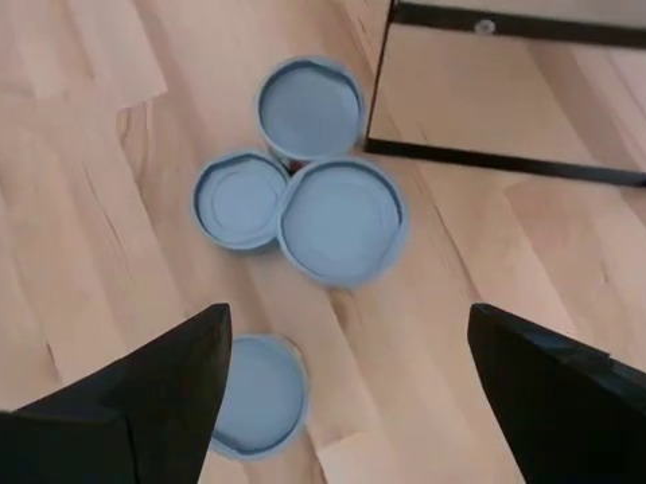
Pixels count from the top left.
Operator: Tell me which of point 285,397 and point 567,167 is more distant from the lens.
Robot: point 567,167
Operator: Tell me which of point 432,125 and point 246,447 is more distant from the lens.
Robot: point 432,125
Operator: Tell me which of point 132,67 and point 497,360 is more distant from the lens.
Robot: point 132,67
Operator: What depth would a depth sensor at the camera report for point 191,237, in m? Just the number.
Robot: 0.298
